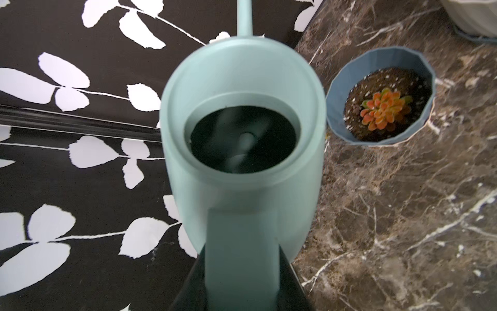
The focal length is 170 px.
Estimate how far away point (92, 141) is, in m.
0.478
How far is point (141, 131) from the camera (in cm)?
55.9
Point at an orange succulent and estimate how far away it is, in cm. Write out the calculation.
Position in the image: (384, 109)
Endpoints: (383, 129), (388, 88)
Size in pixels = √((388 - 383)² + (129 - 88)²) = 41 px
Real size ≈ 6.3 cm
Distance from the camera = focal length × real size / size in pixels = 170 × 6.3 / 41 = 26.1 cm
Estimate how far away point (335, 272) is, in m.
0.398
